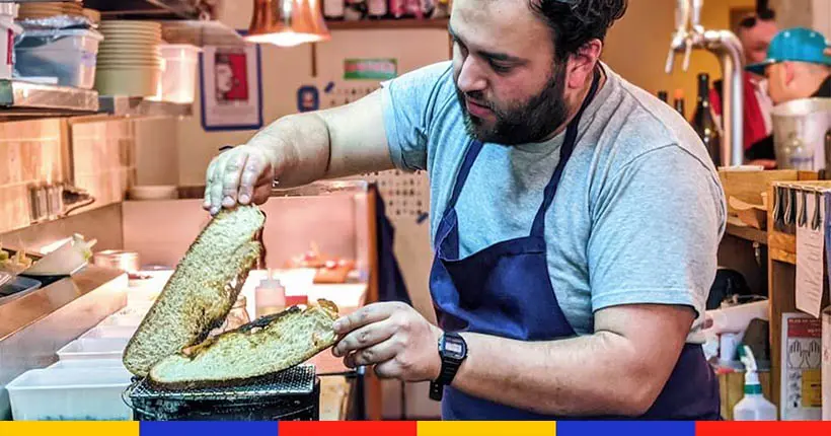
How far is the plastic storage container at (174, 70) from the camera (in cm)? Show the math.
Opposite edges: (180, 43), (174, 102)
Actual size ≈ 19.4 cm
Size in the image = √((180 − 174)² + (102 − 43)²) = 59 px
Focal length ≈ 1160 px
Depth = focal length × actual size ÷ size in the image = 1160 × 19.4 ÷ 59 = 381.4 cm
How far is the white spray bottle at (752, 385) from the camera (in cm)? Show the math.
Opposite edges: (748, 345), (747, 420)
Actual size ≈ 17.9 cm
Size in the image = √((748 − 747)² + (420 − 345)²) = 75 px
Depth = focal length × actual size ÷ size in the image = 1160 × 17.9 ÷ 75 = 276.9 cm
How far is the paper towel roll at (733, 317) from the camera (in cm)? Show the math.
Opposite edges: (706, 317), (769, 306)
Actual size ≈ 16.2 cm
Size in the image = √((769 − 706)² + (317 − 306)²) = 64 px
Depth = focal length × actual size ÷ size in the image = 1160 × 16.2 ÷ 64 = 293.6 cm
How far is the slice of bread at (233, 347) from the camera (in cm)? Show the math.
Opposite edges: (149, 379), (338, 314)
Actual size ≈ 27.0 cm
Size in the image = √((338 − 149)² + (379 − 314)²) = 200 px
Depth = focal length × actual size ÷ size in the image = 1160 × 27.0 ÷ 200 = 156.6 cm
